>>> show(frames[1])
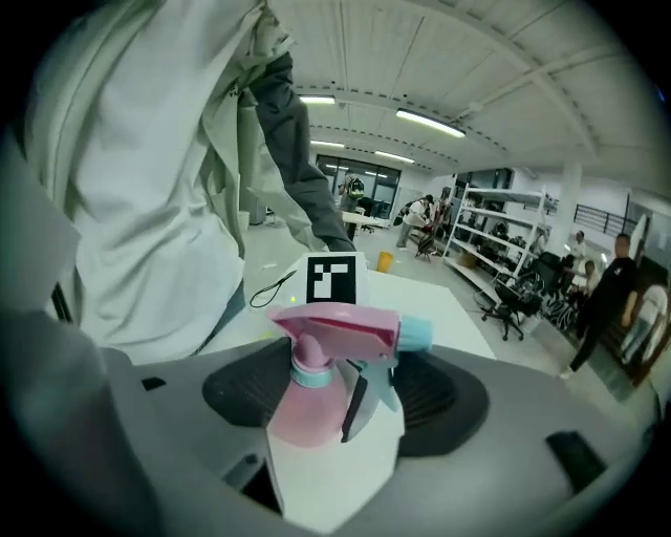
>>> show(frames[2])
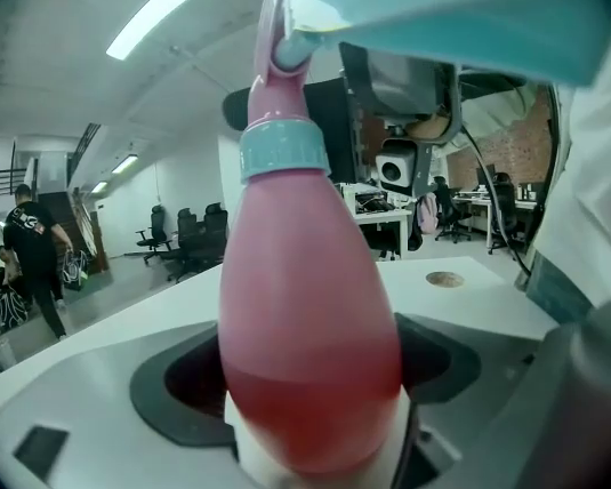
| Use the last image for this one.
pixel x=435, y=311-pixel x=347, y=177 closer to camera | Pixel x=347, y=177. |
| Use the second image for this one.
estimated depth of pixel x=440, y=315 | 19.2 cm. |
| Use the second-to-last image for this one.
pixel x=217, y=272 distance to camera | 22.1 cm. |
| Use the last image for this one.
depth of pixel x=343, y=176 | 11.1 cm. |
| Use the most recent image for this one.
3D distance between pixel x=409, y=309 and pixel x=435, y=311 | 3.8 cm. |
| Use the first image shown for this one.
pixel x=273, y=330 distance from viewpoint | 32.1 cm. |
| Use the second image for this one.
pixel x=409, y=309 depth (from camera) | 22.4 cm. |
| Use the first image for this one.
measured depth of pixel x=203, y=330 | 20.3 cm. |
